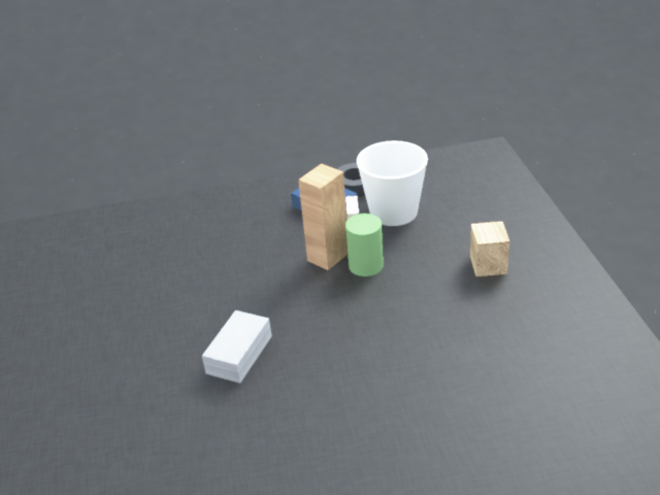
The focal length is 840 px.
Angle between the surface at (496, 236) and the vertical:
89 deg
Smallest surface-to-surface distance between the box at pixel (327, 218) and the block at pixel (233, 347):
0.13 meters
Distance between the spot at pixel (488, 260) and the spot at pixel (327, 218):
0.20 meters
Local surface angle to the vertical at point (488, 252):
0 deg
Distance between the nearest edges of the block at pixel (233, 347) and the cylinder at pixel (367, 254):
0.14 meters
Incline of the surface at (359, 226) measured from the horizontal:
0 deg
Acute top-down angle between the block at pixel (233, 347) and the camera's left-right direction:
67 deg
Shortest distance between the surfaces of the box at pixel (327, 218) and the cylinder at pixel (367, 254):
0.01 meters
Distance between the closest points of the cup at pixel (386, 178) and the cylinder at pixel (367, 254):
0.05 meters
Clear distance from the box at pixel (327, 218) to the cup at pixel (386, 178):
0.06 meters
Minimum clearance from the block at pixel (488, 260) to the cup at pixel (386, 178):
0.10 meters
